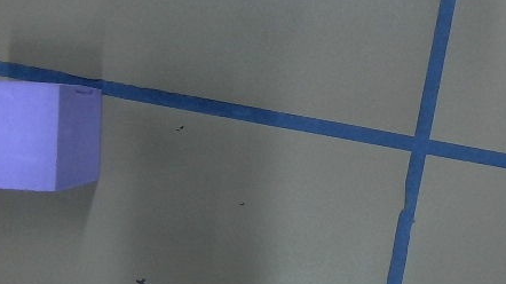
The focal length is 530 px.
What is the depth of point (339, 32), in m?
0.36
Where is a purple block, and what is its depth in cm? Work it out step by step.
Position in the image: (26, 136)
Edge pixels: (22, 188), (28, 82)
Size in the image = √((28 − 22)² + (188 − 82)²) = 106 px
Physical size ≈ 5.9 cm
Depth = focal length × physical size / size in the image = 530 × 5.9 / 106 = 29.5 cm
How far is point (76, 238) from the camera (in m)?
0.36
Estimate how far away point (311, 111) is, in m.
0.36
